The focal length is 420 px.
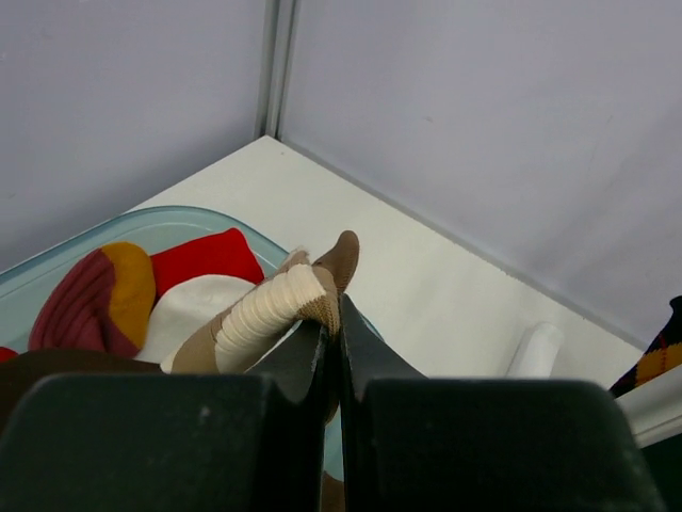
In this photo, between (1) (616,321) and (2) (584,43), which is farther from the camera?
(1) (616,321)

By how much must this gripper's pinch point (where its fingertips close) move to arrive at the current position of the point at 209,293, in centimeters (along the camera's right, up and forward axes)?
(-8.6, -0.6, 13.2)

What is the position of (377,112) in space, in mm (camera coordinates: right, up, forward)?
(43, 175, 502)

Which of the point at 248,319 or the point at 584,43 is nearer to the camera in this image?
the point at 248,319

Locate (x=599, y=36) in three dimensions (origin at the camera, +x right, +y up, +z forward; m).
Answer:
(0.221, 0.190, 0.355)

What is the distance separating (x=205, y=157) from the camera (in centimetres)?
53.2

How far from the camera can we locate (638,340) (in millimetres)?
474

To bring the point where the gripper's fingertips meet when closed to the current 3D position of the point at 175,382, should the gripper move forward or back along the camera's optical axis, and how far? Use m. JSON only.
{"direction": "back", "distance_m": 0.114}

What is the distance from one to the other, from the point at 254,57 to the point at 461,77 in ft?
0.817

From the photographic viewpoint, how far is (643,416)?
0.618 feet

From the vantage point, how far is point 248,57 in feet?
1.627

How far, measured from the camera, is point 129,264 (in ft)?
0.859

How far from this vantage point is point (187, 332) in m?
0.269

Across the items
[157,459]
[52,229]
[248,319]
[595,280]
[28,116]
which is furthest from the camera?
[595,280]

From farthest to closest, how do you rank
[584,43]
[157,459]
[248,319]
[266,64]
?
[266,64]
[584,43]
[248,319]
[157,459]

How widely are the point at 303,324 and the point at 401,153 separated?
0.436m

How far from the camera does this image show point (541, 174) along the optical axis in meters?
0.442

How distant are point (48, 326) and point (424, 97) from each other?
0.407 metres

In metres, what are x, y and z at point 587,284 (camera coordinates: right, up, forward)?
(0.284, -0.030, 0.479)

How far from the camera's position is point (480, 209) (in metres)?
0.501

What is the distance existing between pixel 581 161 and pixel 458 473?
46.3cm

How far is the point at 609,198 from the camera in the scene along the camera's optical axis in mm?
420

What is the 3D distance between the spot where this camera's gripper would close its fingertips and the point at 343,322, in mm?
34

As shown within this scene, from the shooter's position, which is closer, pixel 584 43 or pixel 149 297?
pixel 149 297

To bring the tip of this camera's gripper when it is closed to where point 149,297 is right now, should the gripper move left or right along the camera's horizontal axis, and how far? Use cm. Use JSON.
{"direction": "left", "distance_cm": 11.9}

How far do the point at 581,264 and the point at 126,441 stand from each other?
1.721ft

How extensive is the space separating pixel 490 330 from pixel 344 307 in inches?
13.34
